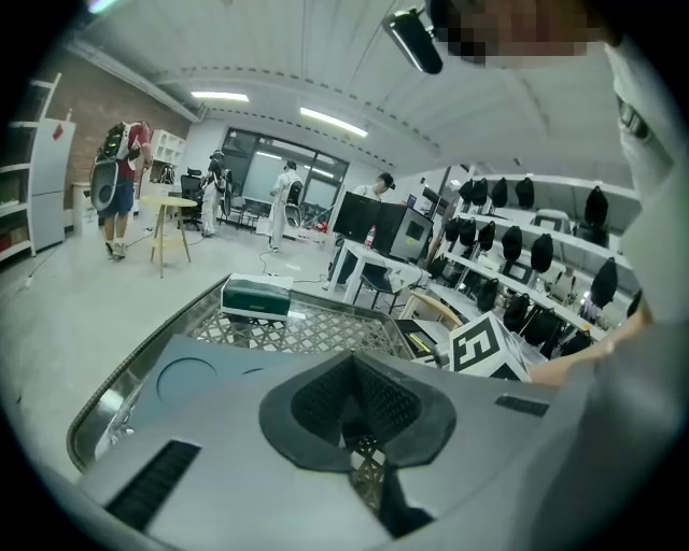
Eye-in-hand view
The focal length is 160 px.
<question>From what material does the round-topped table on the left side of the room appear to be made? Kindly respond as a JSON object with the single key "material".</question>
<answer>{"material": "wood"}</answer>
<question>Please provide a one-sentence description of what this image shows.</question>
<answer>A fisheye view from a gripper-mounted camera shows a metal basket holding a few items in the foreground of a bright workroom, with several people, tables, a computer monitor and shelves of dark objects in the background.</answer>
<question>between the point at <356, 267> and the point at <234, 200> which is further from camera</question>
<answer>the point at <234, 200></answer>
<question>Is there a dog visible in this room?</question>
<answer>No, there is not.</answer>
<question>Looking at this photo, what's the depth of the point at <454, 255>? A rough figure will do.</question>
<answer>around 5 feet</answer>
<question>Out of the point at <234, 230> and the point at <271, 281>, which one is the farther away?</question>
<answer>the point at <234, 230></answer>
<question>how far away is the small green box near <256, 298> from the camera in this shot
A rough figure will do.</question>
<answer>around 1 foot</answer>
